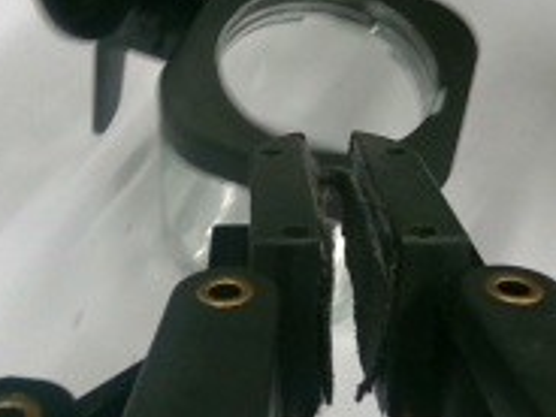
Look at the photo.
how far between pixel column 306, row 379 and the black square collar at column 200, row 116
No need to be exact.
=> 0.08 m
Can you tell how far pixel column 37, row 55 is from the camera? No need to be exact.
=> 0.26 m
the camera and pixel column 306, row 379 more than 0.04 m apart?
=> yes
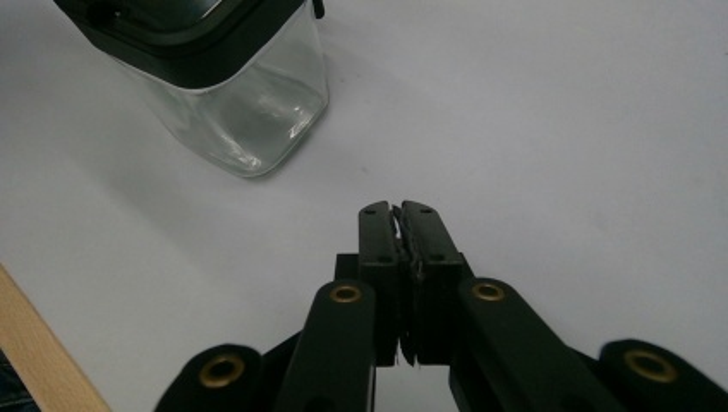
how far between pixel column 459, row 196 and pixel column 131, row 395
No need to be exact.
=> 0.16 m
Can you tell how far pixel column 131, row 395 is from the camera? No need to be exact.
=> 0.15 m
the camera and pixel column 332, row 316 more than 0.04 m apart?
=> yes
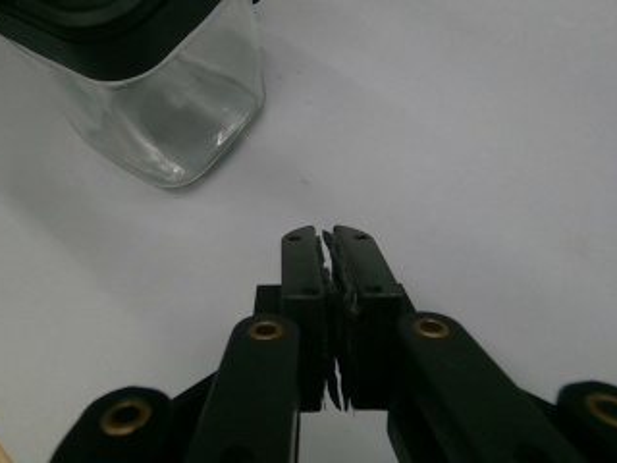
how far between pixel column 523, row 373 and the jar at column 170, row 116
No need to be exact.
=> 0.18 m
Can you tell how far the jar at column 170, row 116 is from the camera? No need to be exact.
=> 0.20 m
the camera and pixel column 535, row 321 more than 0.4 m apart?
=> no
